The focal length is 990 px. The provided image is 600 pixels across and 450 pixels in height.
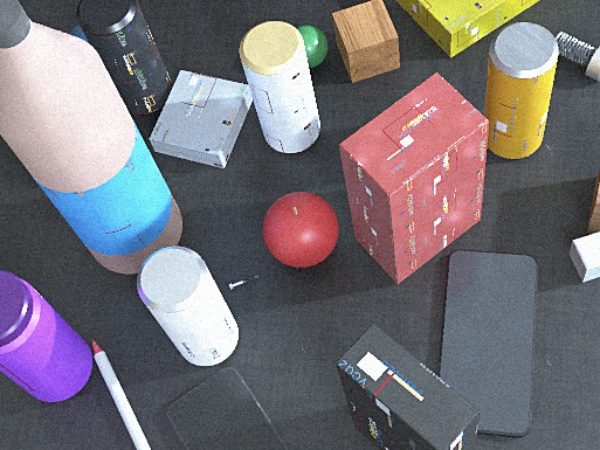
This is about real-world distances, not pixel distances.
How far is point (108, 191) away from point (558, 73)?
0.432 metres

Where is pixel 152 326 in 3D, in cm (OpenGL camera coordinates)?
(-12.7, -8.8, -85.4)

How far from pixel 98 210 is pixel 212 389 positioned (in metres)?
0.174

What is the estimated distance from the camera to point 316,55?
92.3cm

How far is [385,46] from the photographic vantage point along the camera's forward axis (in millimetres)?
902

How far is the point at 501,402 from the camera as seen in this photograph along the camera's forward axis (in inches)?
30.65

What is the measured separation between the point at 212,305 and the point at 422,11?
367mm

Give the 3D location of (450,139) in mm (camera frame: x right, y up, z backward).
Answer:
(108, 61, -711)

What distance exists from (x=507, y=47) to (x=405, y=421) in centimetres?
31.8

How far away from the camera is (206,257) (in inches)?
34.49

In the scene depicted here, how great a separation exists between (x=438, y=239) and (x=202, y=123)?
0.245m

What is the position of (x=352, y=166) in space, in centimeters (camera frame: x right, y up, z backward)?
(3.9, 4.3, -72.8)

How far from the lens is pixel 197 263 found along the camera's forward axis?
72.5 centimetres

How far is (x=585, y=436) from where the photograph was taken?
767 mm

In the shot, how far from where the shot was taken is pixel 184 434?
800mm

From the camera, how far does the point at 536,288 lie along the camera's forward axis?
817mm

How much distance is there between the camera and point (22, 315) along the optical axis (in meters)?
0.709
